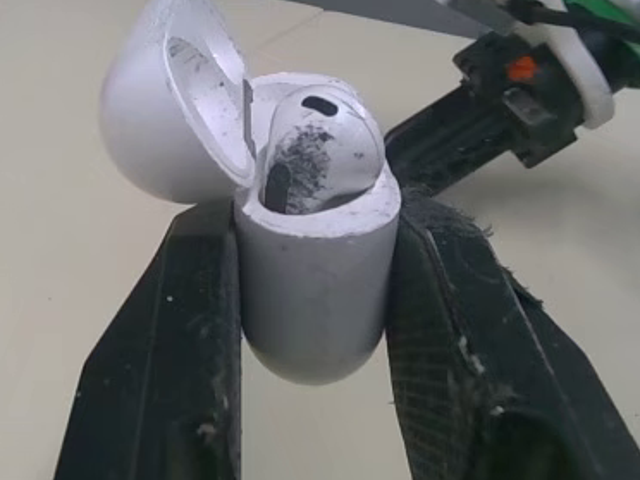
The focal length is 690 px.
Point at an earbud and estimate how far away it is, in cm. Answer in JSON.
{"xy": [326, 147], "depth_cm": 8.0}
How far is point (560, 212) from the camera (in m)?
0.34
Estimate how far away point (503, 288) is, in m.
0.07
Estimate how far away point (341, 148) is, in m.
0.08
